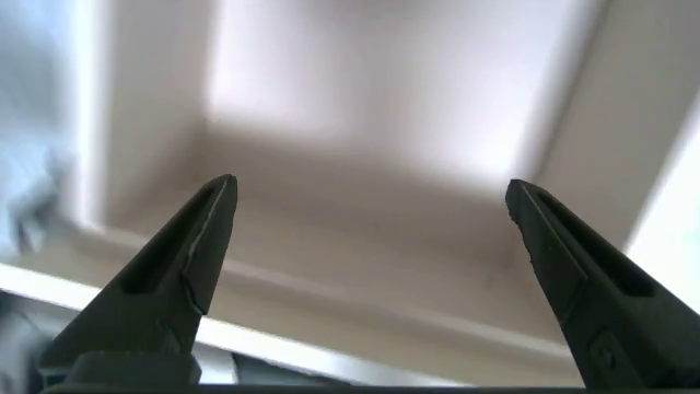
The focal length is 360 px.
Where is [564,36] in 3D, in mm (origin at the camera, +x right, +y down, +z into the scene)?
(191, -142, 311)

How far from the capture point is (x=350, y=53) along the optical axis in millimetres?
332

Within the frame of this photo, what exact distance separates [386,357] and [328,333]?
37mm

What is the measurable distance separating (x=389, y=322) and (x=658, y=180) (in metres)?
0.176

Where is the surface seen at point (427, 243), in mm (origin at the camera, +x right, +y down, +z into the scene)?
(79, 46, 359)

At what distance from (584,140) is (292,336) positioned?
25.3 centimetres

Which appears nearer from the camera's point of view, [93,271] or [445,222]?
[93,271]

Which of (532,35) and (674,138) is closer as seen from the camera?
(674,138)

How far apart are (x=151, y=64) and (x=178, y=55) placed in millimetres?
35

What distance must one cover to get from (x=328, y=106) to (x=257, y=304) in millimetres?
204

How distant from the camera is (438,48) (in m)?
0.323

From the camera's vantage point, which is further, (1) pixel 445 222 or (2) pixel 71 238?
(1) pixel 445 222

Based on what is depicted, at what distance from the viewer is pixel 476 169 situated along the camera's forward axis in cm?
35.0

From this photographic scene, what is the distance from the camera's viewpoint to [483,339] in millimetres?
234

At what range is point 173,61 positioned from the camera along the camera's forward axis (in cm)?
28.4

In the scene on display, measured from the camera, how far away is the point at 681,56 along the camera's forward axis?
19.9 centimetres

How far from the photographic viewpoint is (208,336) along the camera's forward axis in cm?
20.7

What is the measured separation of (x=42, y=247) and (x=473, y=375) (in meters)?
0.278

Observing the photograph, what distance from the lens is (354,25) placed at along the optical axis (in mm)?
324

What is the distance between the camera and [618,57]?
0.823 feet

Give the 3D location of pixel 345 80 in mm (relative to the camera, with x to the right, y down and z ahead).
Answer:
(-3, -112, 340)
